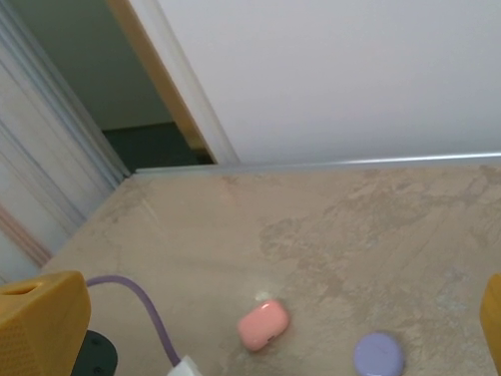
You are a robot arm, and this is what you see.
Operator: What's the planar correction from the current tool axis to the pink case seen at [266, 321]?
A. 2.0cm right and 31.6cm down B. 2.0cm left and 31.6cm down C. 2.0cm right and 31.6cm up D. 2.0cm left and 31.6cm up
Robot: B.
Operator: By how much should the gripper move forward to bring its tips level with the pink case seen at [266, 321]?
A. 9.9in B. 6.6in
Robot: A.
